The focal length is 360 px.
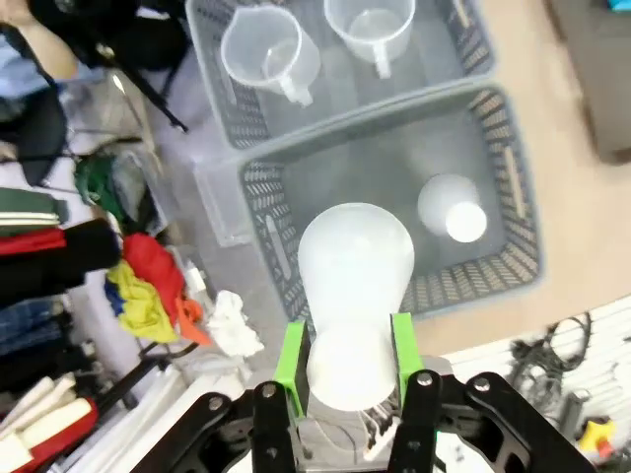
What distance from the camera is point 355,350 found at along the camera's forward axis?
0.130m

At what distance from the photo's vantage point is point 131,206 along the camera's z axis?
4.750ft

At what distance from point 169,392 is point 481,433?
1871 millimetres

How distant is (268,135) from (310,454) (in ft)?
5.874

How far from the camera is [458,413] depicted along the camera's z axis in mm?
94

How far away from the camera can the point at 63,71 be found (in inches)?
28.63

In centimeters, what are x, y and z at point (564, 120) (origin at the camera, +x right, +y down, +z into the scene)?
(34.2, -16.8, 39.3)

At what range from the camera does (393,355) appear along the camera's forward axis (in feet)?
0.439

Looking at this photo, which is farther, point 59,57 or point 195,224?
point 195,224

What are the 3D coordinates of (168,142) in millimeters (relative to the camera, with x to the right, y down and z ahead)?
(-690, -461, 1511)

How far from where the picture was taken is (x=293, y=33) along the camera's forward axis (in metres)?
0.384

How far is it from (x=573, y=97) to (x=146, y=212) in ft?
5.050

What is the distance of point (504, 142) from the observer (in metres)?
0.354

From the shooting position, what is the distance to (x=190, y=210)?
1541 mm

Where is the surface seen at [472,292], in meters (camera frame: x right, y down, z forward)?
(0.175, 0.056, 0.377)

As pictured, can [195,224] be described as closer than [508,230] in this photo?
No

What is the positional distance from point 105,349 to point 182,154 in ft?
4.549

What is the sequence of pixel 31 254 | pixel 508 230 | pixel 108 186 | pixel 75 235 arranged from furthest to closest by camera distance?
pixel 108 186 → pixel 75 235 → pixel 31 254 → pixel 508 230

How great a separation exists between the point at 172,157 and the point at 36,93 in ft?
2.548

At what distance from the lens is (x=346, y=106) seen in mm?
456

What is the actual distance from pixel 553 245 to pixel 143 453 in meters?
1.535

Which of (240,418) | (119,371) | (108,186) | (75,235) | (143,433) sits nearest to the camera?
(240,418)

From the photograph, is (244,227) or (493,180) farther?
(244,227)
